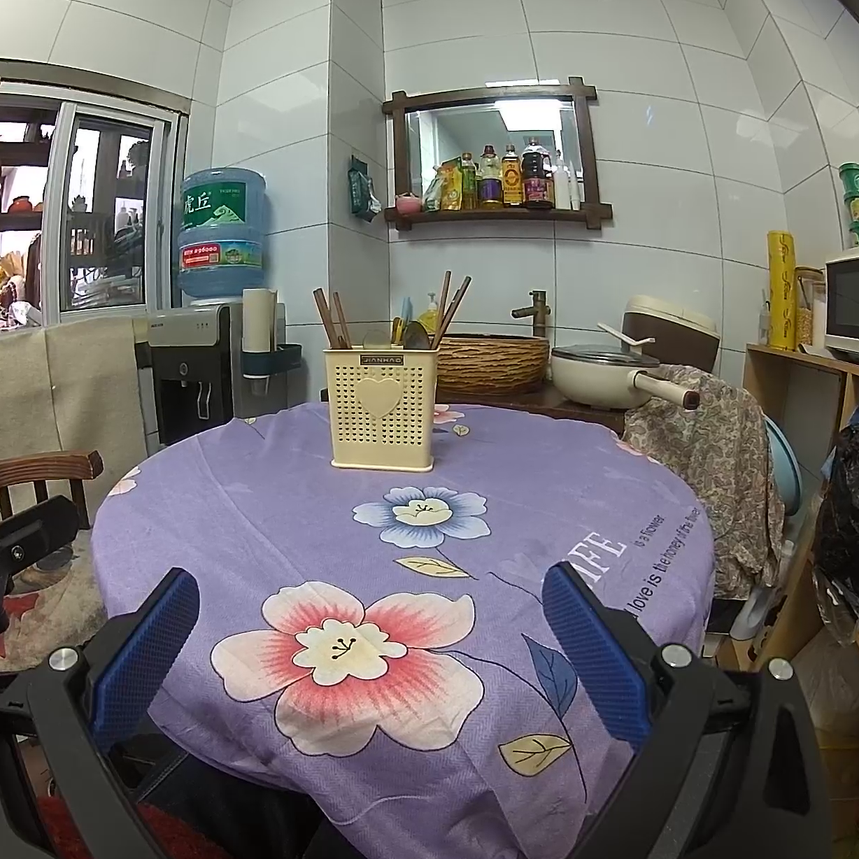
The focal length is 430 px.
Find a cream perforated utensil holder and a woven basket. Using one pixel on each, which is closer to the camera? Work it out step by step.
Cream perforated utensil holder: pixel (382, 391), depth ≈ 52.1 cm
Woven basket: pixel (476, 365), depth ≈ 100.7 cm
Comparison: 52.1 < 100.7
Answer: cream perforated utensil holder
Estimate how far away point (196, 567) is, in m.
0.327
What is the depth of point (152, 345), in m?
1.125
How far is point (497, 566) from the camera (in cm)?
31.8
